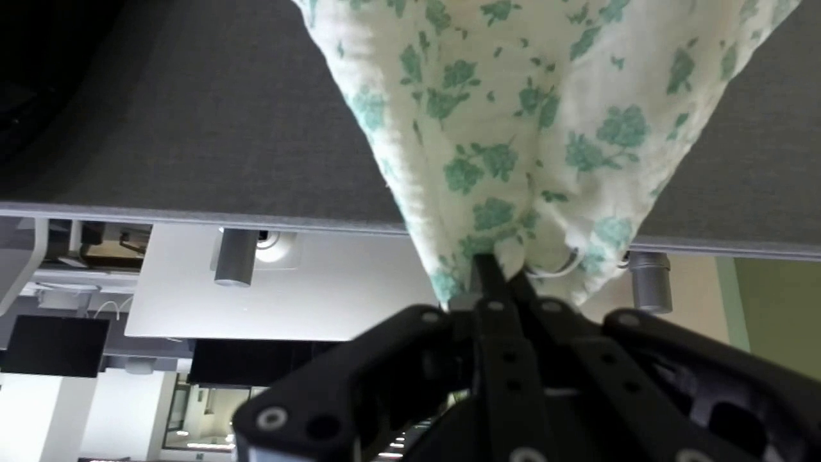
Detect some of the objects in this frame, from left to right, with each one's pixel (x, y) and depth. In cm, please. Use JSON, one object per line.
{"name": "black monitor", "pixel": [37, 345], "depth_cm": 291.7}
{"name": "gray cylinder", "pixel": [235, 265], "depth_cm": 75.8}
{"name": "white desk panel", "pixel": [341, 285], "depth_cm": 84.2}
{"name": "gray cylinder", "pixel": [650, 271], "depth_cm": 74.0}

